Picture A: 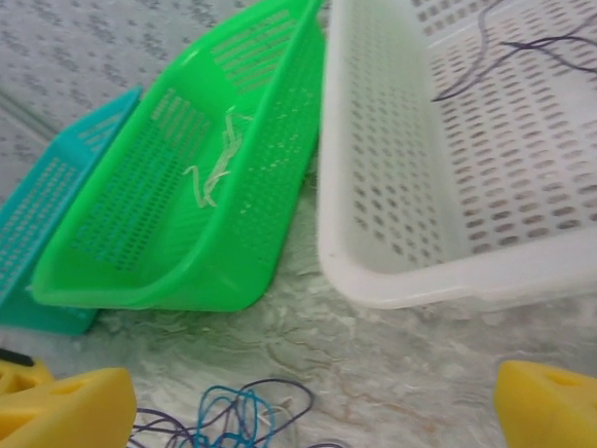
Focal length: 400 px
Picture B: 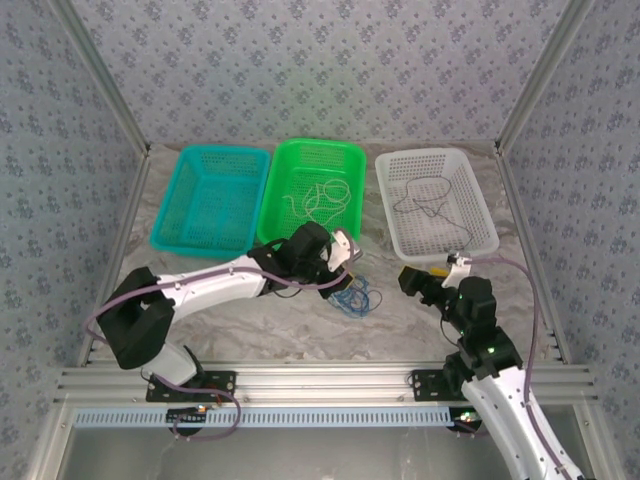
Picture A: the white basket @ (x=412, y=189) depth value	24.9 cm
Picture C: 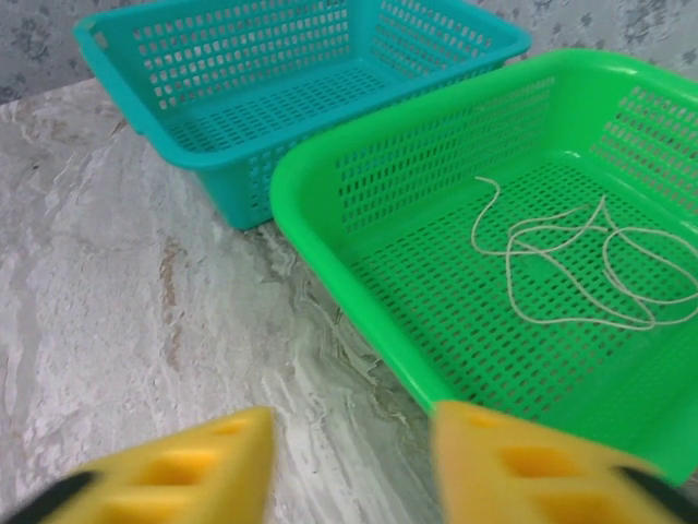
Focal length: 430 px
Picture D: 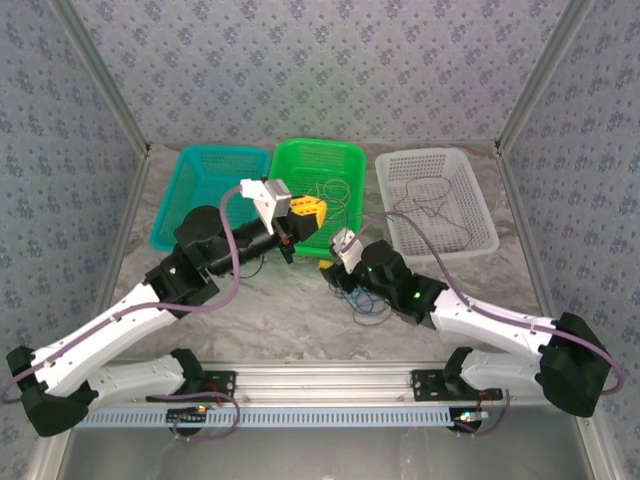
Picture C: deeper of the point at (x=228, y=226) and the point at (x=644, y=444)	the point at (x=228, y=226)
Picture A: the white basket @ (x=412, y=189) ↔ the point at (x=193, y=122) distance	38.4 cm
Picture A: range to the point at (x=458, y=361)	21.6 cm
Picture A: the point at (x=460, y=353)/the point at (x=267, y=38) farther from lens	the point at (x=267, y=38)
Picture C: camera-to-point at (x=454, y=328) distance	30.7 cm
